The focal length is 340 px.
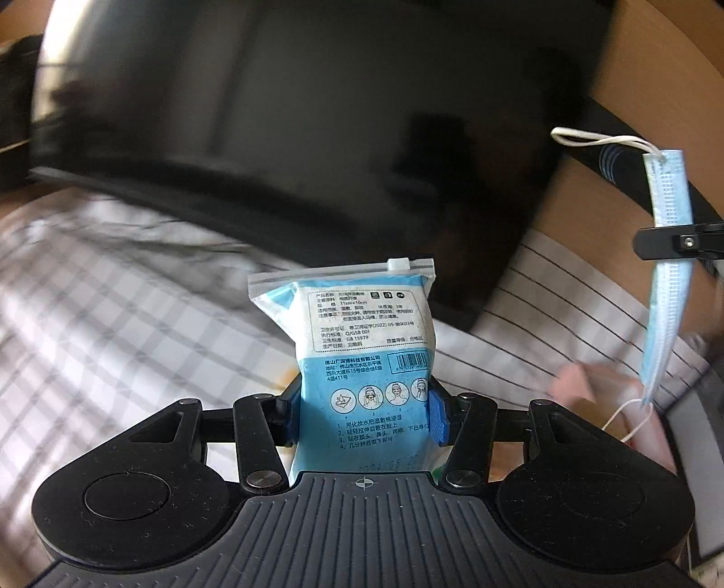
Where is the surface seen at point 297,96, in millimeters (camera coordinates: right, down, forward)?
(-62, -187, 270)

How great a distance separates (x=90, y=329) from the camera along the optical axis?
253 millimetres

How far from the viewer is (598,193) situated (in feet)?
1.23

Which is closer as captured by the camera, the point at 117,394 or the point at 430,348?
the point at 430,348

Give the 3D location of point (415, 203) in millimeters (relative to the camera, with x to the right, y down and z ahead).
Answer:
(47, -89, 308)

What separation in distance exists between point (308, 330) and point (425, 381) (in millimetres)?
47

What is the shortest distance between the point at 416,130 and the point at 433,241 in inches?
4.25

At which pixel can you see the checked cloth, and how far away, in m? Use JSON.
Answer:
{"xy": [104, 325], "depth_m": 0.262}

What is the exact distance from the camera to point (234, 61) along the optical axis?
0.26m

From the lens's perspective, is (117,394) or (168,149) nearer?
(117,394)

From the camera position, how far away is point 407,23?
22.0cm

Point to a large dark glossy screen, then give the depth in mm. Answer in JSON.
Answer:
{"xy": [316, 126], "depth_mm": 284}

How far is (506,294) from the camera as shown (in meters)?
0.43

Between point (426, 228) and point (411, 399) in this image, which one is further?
point (426, 228)

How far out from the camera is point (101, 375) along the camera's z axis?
0.24m

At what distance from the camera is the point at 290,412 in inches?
4.01

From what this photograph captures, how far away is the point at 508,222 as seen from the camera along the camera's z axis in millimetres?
298

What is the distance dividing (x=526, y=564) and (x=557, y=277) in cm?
49.1

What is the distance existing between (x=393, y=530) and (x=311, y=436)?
6.7 cm
